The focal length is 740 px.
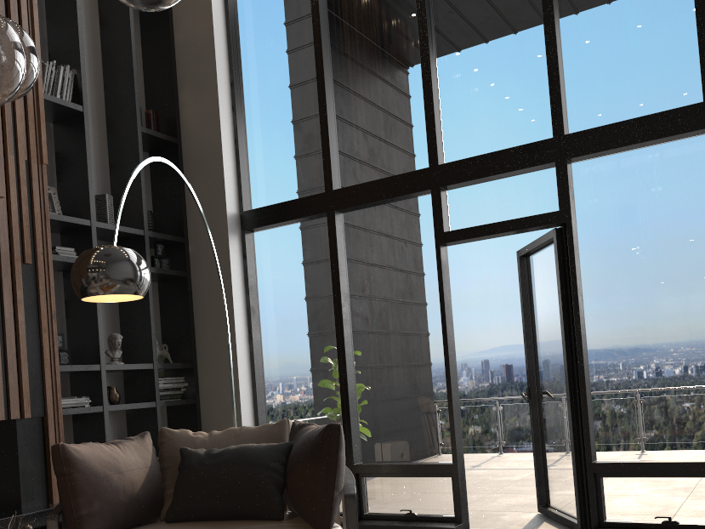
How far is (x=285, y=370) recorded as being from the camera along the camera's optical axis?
5873 millimetres

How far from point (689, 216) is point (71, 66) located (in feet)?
14.1

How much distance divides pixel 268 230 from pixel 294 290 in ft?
1.84

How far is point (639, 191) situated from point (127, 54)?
3898mm

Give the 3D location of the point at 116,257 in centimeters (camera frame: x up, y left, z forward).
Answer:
(3, 95, 299)

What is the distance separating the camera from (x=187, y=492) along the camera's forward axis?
12.2 ft

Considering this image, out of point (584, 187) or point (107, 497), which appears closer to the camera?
point (107, 497)

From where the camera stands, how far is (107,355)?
545 cm

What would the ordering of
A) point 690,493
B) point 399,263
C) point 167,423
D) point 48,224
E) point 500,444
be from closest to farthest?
point 690,493
point 48,224
point 399,263
point 167,423
point 500,444

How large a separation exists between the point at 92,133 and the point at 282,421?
305cm

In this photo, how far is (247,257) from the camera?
6.05m

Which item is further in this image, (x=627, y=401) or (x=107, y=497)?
(x=627, y=401)

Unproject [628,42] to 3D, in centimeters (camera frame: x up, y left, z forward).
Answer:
(133, -169, 482)

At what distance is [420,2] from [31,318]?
11.1 feet

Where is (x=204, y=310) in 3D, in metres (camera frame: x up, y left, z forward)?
(-0.38, 1.20, 6.00)

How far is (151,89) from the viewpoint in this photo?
254 inches

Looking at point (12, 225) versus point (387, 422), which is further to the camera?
point (387, 422)

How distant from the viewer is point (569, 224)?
15.6 feet

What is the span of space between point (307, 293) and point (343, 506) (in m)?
2.37

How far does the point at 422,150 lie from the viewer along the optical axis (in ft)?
17.9

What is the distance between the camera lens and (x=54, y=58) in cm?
564

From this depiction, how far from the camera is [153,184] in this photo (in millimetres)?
6355

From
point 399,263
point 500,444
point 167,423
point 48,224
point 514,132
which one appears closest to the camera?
point 48,224
